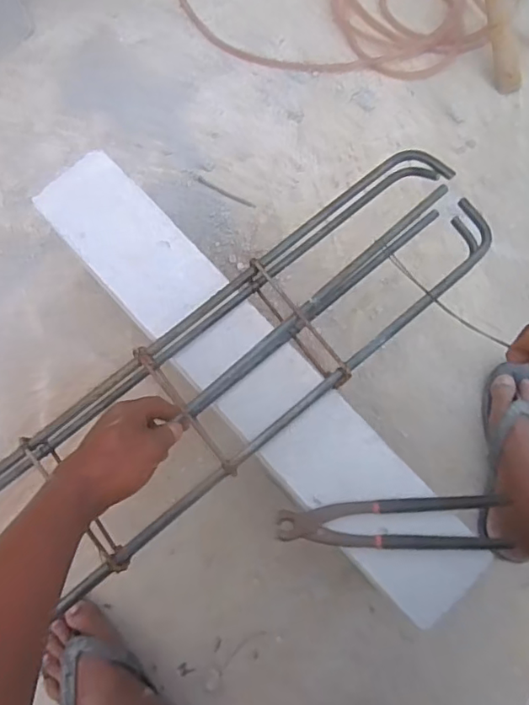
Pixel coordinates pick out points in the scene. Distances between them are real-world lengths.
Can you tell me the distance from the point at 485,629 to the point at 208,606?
14.46 inches

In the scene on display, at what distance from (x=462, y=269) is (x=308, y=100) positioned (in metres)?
0.511

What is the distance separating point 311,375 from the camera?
0.586m

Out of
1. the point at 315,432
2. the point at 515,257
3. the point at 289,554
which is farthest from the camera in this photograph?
the point at 515,257

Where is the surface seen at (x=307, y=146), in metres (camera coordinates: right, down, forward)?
(0.069, -0.333, 0.897)

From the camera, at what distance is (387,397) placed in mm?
797

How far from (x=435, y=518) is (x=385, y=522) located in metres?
0.049

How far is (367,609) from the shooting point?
74.4 cm

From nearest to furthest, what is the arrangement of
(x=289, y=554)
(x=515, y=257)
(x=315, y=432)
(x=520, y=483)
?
(x=315, y=432) → (x=520, y=483) → (x=289, y=554) → (x=515, y=257)

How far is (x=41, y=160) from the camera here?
2.870 feet

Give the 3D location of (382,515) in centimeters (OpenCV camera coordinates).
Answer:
(11.8, 16.2, 55.6)

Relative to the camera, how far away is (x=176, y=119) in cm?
89.3

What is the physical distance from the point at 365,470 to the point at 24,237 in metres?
0.621

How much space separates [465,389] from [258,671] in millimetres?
470

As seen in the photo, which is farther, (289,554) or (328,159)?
(328,159)

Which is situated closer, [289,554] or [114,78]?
[289,554]

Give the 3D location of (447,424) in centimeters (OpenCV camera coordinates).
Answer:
(25.8, 10.1, 78.9)

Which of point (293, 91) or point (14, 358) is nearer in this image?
point (14, 358)

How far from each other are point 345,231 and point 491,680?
0.647 m

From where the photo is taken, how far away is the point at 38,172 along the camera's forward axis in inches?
34.17

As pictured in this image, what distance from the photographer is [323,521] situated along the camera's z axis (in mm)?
550

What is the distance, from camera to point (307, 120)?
90.7cm

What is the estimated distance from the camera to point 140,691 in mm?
645
